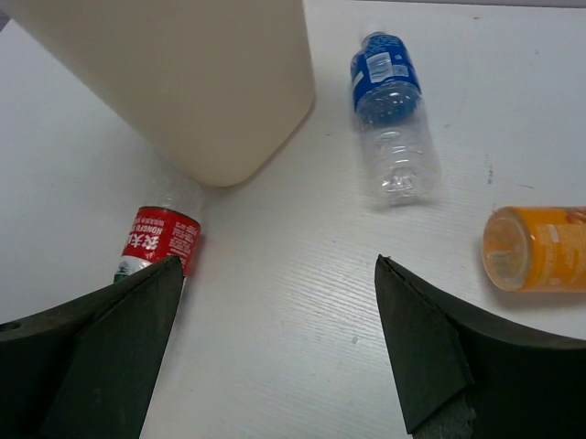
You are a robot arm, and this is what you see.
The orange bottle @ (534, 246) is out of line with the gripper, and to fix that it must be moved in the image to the left.
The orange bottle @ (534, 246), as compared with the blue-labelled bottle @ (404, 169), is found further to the right in the image.
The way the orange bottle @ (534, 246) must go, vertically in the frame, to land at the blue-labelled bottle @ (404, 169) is up.
